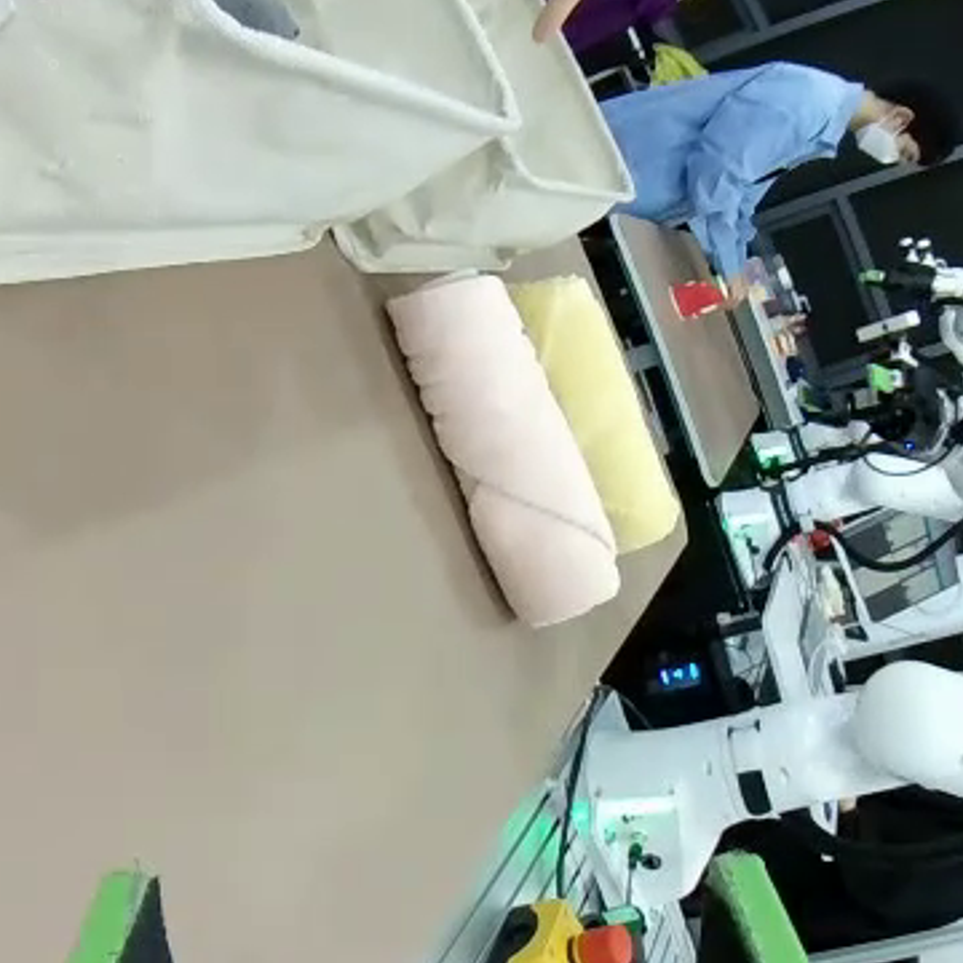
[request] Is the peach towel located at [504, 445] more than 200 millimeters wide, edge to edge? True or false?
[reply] false
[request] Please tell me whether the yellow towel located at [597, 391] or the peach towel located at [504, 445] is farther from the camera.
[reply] the yellow towel
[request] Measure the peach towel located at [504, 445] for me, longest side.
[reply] approx. 0.212 meters
